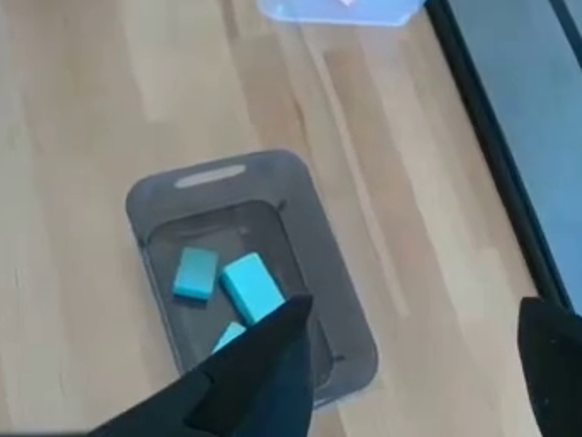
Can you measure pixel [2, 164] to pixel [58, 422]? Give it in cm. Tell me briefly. Just about 21.4 centimetres.
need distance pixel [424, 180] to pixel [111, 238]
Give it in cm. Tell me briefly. About 30.6 centimetres, straight-line.
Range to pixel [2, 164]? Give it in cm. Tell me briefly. Around 48.6 centimetres.
